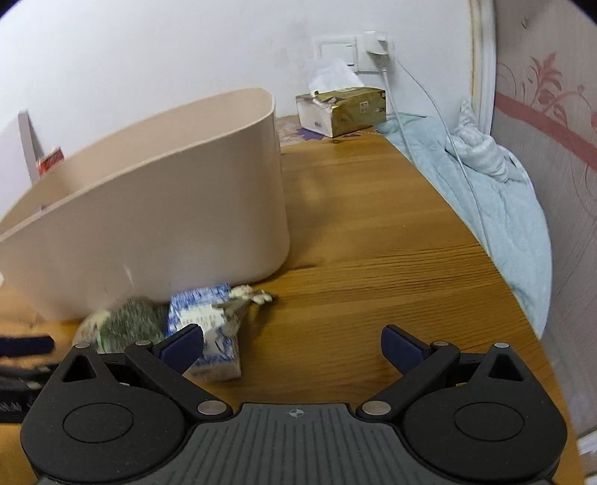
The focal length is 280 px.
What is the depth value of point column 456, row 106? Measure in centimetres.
It's about 53.8 cm away.

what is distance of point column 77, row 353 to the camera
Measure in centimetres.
Around 6.7 cm.

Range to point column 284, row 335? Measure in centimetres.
I'd say 17.7 cm.

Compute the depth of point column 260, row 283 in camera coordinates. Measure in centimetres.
About 21.1 cm.

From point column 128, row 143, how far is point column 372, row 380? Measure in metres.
Somewhere around 0.352 m.

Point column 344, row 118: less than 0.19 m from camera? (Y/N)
N

